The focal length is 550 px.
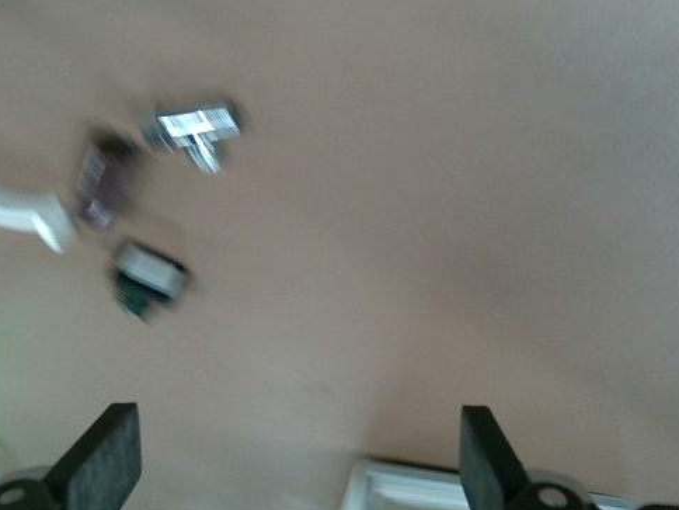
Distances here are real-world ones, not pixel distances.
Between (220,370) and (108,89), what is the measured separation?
260 millimetres

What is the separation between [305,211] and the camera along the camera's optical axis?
376 mm

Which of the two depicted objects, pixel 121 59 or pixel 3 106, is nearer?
pixel 121 59

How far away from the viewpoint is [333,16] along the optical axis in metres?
0.295

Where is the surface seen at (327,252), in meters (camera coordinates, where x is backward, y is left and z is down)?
(-0.396, 0.009, -0.002)

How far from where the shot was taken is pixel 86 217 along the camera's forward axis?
14.46 inches

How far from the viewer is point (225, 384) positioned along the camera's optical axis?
19.57 inches

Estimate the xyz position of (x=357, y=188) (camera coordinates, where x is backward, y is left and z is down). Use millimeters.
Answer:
(-362, -12, -44)

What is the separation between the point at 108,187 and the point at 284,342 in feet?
0.621

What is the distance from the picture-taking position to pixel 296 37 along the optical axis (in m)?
0.304

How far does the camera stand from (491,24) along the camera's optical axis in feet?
0.956

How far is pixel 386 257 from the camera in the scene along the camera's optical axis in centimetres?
39.6

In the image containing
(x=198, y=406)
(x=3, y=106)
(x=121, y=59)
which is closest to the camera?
(x=121, y=59)

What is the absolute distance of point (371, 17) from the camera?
0.294 metres

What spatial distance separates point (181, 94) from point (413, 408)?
1.093ft

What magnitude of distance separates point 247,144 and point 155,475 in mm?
427

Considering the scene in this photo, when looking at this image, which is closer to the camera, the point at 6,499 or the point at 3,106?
the point at 6,499

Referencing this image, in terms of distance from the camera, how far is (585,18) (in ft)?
0.939

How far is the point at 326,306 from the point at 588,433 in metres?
0.275

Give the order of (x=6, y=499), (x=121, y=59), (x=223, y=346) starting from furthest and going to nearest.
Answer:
(x=223, y=346), (x=121, y=59), (x=6, y=499)

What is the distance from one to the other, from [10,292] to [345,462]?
350mm

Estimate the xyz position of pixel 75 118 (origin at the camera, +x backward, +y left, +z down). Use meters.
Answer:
(-0.346, 0.172, -0.088)

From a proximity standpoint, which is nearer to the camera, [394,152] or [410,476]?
[394,152]
